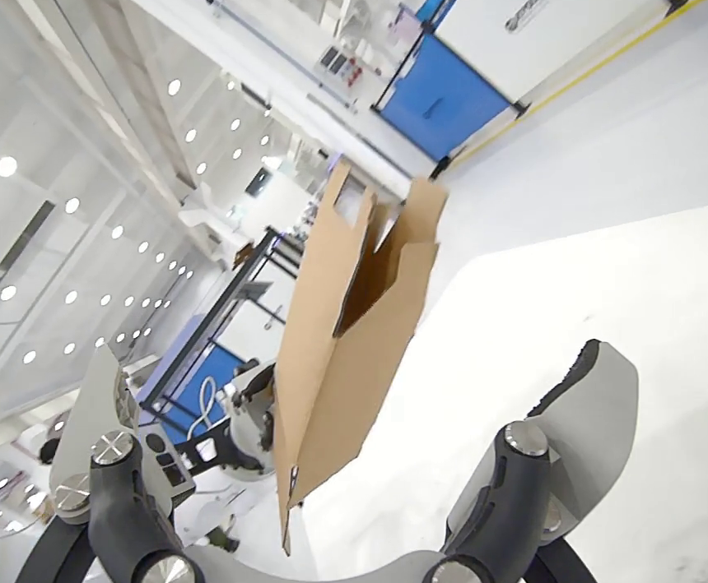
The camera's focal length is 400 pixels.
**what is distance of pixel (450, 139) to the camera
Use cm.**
About 390.8 centimeters

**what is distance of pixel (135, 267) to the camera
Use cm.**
About 579.4 centimeters

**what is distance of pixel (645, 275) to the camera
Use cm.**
About 40.4 centimeters

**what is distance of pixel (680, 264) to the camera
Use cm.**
About 37.7 centimeters

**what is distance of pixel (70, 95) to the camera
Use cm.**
About 358.1 centimeters

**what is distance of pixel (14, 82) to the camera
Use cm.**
About 299.9 centimeters

